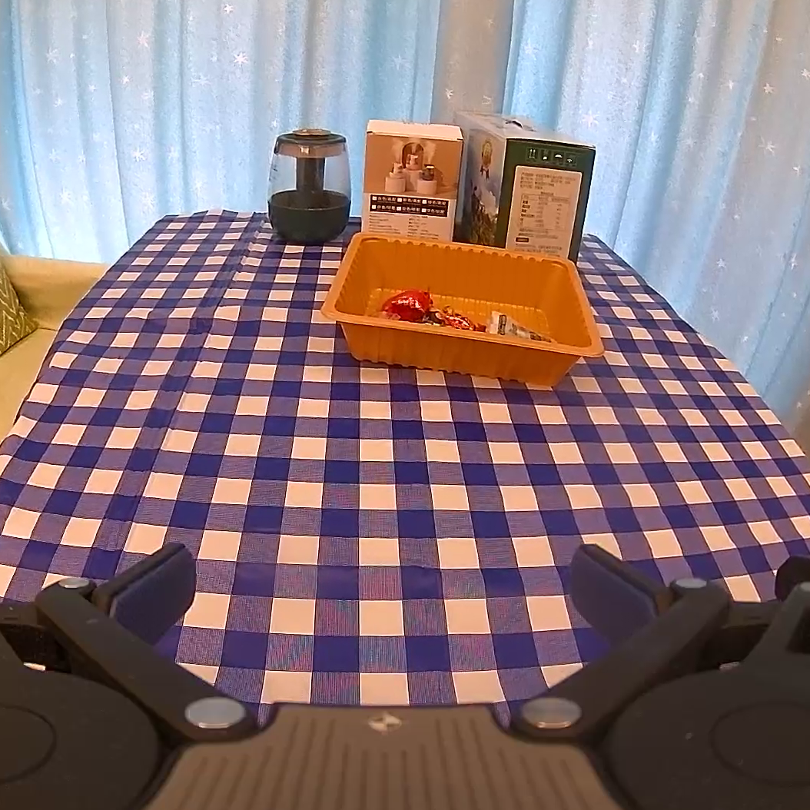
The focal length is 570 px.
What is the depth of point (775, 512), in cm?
42.7
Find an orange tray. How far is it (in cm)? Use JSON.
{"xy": [542, 292], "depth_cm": 67.7}
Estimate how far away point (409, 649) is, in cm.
32.8
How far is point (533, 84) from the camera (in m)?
0.908
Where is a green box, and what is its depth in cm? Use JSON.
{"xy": [524, 191], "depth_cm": 67.7}
